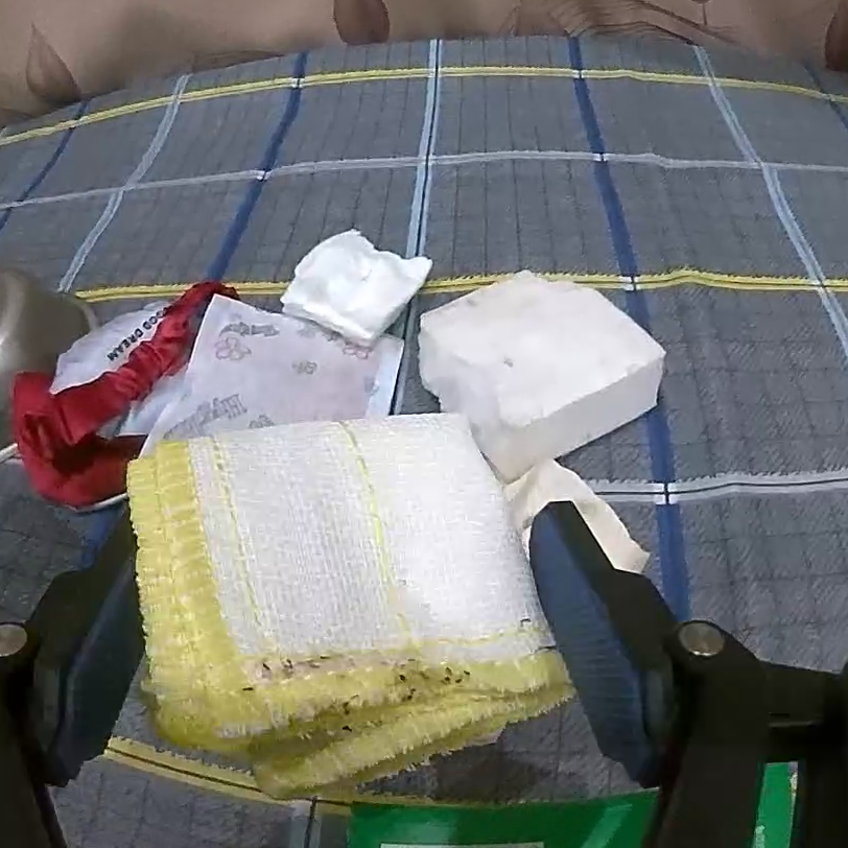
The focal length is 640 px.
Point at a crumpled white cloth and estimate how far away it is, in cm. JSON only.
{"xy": [356, 278], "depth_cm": 27.5}
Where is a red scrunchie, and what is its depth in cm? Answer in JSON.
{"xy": [90, 414], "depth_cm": 22.9}
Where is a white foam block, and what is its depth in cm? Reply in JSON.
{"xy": [539, 367], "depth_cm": 21.2}
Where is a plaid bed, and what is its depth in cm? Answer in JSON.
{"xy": [826, 304], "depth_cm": 24.3}
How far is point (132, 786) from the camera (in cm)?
16.0
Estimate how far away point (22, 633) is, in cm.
7.3
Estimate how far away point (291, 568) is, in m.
0.101
